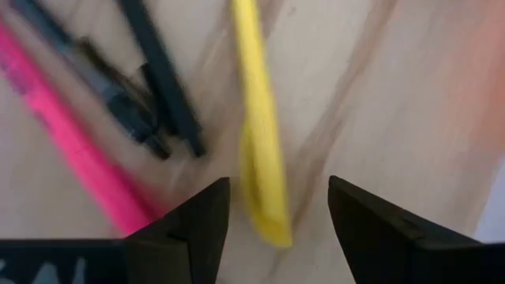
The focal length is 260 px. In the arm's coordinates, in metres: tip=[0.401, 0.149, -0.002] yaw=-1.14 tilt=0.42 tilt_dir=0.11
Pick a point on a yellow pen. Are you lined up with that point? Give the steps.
Yellow pen: at (256, 125)
Spot straight below the gripper: (278, 185)
Gap right in the image ≈ -0.011 m
Gap up in the image ≈ 0.025 m
Image right, in the arm's axes = (cos(yaw), sin(yaw)) = (cos(-1.14), sin(-1.14)) = (0.418, -0.909)
Image up, in the arm's axes = (-sin(yaw), cos(yaw)) = (0.909, 0.418)
Move = gap right × image right + gap up × image up = -0.011 × (0.418, -0.909) + 0.025 × (0.909, 0.418) = (0.018, 0.020) m
Target = tip + move = (0.401, 0.149) + (0.018, 0.020) = (0.419, 0.169) m
Length of the move = √(0.018² + 0.020²) = 0.027 m
Lined up (within 0.02 m)? 0.027 ≥ 0.02, so no
